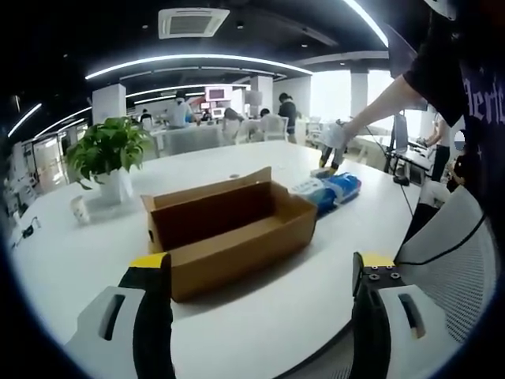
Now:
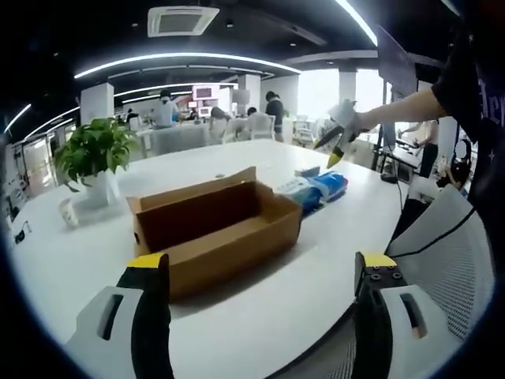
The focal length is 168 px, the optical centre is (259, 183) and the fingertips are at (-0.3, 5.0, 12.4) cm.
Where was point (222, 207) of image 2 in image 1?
[237, 206]
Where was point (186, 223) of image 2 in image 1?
[201, 221]
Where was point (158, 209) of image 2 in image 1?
[173, 208]
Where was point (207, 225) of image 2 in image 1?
[222, 224]
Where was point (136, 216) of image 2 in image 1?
[150, 214]
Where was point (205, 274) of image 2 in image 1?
[218, 272]
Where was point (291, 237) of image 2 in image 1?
[303, 238]
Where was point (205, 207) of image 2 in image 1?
[220, 206]
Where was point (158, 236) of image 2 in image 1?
[172, 234]
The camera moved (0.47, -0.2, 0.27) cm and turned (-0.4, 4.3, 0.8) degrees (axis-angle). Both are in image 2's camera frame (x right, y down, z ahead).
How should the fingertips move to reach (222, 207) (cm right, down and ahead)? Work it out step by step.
Match in image 1: (237, 206)
Lens distortion: small
Without the rotation = (237, 206) rotated by (0.4, -4.3, -0.8) degrees = (224, 205)
Disparity in x = 224 - 222 = 2 px, too small to triangulate
Depth ≈ 37.0 cm
Right of the camera ≈ -8.3 cm
Down from the camera ≈ 5.3 cm
Offset = (right, down, depth) - fingertips = (-8.3, 5.3, 37.0) - (-0.3, 5.0, 12.4) = (-8.0, 0.3, 24.6) cm
Would the fingertips close on that exact spot? no
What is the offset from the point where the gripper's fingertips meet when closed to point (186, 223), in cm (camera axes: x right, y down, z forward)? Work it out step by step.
Match in image 1: (201, 221)
Lens distortion: small
Without the rotation = (201, 221) rotated by (0.4, -4.3, -0.8) degrees = (187, 222)
Disparity in x = 187 - 186 = 1 px, too small to triangulate
Depth ≈ 32.3 cm
Right of the camera ≈ -15.4 cm
Down from the camera ≈ 8.3 cm
Offset = (right, down, depth) - fingertips = (-15.4, 8.3, 32.3) - (-0.3, 5.0, 12.4) = (-15.1, 3.3, 19.9) cm
Would the fingertips close on that exact spot? no
